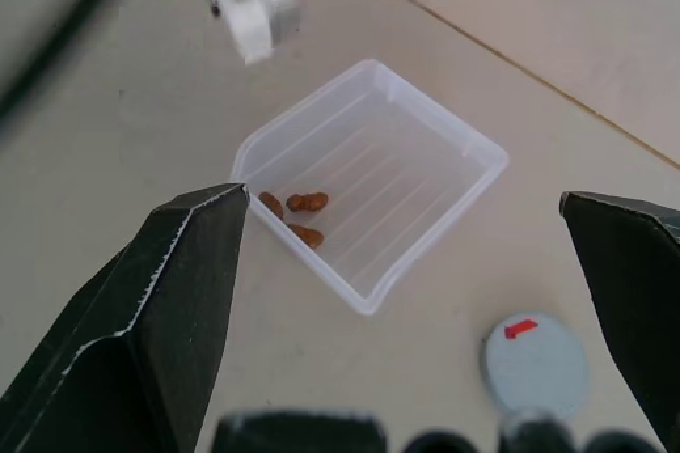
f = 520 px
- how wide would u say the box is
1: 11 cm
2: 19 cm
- 1
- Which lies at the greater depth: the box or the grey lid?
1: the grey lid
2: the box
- 2
